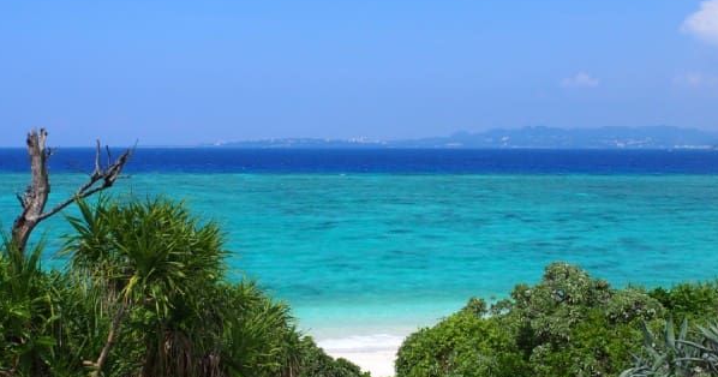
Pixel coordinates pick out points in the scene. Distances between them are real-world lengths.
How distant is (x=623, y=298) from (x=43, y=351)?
28.1ft

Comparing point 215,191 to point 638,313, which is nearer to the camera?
point 638,313

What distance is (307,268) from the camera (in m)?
27.6

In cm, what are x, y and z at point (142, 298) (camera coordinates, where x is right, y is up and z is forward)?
(-218, -111, 713)

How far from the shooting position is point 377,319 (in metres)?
19.9

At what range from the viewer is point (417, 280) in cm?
2573

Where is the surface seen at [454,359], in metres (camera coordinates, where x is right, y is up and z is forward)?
(1.47, -2.64, 11.24)

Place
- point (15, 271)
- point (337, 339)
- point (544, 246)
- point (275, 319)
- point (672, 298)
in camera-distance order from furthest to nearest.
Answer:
1. point (544, 246)
2. point (337, 339)
3. point (672, 298)
4. point (275, 319)
5. point (15, 271)

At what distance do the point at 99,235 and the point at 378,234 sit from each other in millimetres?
30412

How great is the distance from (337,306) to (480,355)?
36.4 ft

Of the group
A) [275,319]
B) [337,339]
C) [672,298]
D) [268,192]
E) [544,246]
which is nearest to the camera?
[275,319]

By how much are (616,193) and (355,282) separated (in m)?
46.0

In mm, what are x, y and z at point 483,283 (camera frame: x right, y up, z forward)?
(4301, -3316, 25290)

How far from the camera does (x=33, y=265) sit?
685cm

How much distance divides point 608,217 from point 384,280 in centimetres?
2482

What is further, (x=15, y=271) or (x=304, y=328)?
(x=304, y=328)

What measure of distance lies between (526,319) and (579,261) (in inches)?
798

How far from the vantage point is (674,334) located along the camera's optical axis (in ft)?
31.9

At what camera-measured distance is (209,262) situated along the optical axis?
753 centimetres

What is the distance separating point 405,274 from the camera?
26770 mm

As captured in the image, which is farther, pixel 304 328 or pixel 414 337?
pixel 304 328

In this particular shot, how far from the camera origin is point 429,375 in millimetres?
11315

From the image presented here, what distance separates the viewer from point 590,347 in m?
10.4
